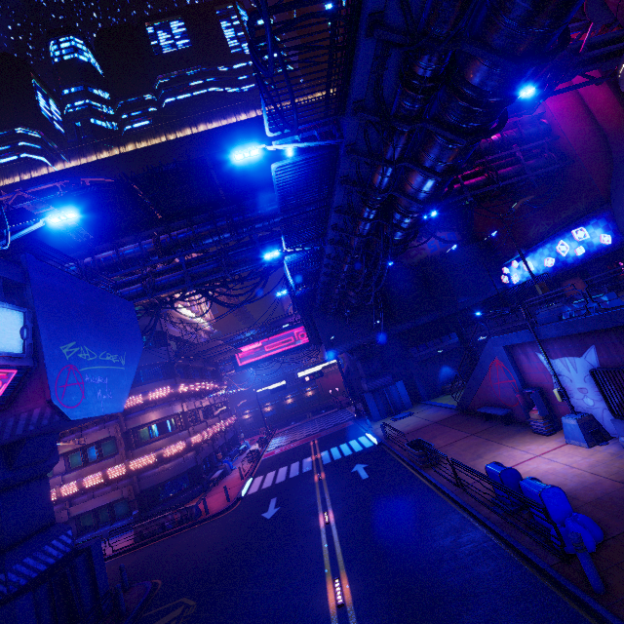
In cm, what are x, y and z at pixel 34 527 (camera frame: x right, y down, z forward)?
(-1027, 799, 1155)

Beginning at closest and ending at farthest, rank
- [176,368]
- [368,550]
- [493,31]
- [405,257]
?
[493,31]
[368,550]
[176,368]
[405,257]

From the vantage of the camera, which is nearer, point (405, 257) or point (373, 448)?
point (373, 448)

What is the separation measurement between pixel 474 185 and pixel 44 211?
3123cm

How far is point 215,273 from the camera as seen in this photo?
67.6 feet

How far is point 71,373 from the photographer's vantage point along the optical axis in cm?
1146

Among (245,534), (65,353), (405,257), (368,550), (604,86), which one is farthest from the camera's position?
(405,257)

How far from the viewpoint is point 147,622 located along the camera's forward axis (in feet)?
36.8

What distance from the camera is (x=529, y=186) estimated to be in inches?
966

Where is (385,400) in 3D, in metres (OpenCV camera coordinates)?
(7.09, 8.50, 30.06)

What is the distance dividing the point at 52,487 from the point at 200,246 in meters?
21.7

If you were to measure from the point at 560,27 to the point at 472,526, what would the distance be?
12860 mm

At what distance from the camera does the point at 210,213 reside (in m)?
21.0

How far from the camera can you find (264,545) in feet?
45.2

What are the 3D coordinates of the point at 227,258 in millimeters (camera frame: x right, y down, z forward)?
(-5525, -3481, 20438)

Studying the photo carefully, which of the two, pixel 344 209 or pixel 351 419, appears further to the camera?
pixel 351 419

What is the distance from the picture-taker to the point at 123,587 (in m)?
13.7

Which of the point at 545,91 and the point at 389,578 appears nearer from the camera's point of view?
the point at 389,578

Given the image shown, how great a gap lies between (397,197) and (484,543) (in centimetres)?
1149

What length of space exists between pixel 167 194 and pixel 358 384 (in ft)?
128

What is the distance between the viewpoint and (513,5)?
217 inches

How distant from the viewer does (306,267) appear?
19.8 m

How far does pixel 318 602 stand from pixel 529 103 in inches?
1240
